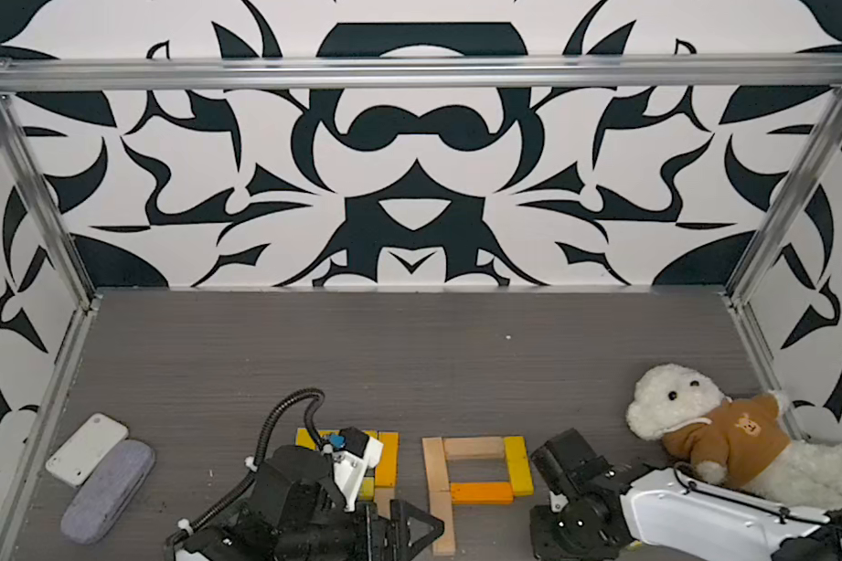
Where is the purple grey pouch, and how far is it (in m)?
(96, 505), 0.934 m
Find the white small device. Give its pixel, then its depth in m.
(78, 460), 0.986 m
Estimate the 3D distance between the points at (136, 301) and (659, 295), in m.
0.947
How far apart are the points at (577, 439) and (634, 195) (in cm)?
55.7
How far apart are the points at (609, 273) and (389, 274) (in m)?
0.401
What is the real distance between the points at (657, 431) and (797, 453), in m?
0.184
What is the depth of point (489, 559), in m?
0.928
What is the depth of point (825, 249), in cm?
105.7
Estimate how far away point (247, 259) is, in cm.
122.5
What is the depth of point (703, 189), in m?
1.124
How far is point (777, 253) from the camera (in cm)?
117.7
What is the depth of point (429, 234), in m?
1.185
